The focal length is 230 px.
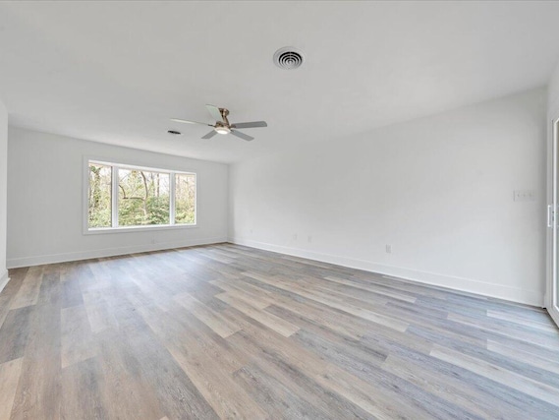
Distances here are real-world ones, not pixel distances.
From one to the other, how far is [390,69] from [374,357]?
2.48 metres

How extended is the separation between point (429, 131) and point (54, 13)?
3.96 m

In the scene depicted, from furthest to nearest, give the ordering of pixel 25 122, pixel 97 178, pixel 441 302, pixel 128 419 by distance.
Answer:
1. pixel 97 178
2. pixel 25 122
3. pixel 441 302
4. pixel 128 419

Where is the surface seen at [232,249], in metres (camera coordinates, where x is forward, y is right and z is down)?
(5.73, -1.16, 0.98)

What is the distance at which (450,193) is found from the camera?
2.92 meters

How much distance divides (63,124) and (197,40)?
3.43 metres

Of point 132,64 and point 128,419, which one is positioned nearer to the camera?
point 128,419

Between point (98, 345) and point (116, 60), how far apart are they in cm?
239

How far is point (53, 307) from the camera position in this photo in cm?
252

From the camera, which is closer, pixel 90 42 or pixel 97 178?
pixel 90 42

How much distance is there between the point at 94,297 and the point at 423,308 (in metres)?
3.74

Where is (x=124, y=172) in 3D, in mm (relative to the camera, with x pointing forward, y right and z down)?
(5335, -3510, -855)

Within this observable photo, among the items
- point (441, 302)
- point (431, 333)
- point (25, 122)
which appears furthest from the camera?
point (25, 122)

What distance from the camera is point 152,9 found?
60.8 inches

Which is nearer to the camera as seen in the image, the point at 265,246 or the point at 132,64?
the point at 132,64

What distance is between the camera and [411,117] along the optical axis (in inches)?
125

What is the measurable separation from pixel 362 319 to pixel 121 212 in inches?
216

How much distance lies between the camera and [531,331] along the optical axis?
6.08 ft

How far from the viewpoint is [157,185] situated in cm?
585

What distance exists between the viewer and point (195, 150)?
5.22 meters

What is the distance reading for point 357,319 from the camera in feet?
7.07

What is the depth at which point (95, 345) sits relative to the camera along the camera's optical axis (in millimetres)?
1826

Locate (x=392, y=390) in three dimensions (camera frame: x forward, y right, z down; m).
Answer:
(1.31, 0.68, 1.08)
